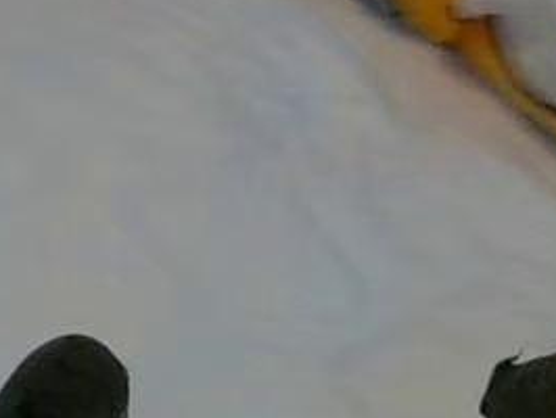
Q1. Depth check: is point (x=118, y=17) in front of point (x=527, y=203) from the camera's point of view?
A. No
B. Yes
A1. A.

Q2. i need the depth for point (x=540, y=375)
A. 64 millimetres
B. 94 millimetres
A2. B.

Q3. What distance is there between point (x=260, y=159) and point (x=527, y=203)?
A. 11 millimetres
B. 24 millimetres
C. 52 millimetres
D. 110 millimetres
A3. D.

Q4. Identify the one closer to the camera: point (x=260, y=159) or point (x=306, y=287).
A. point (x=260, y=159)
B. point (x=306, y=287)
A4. B.

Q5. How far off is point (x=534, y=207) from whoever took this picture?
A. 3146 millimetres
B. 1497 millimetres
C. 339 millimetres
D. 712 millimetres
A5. C.

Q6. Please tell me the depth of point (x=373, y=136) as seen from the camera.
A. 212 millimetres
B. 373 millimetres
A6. B.

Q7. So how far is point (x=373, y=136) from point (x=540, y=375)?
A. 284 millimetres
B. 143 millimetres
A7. A.

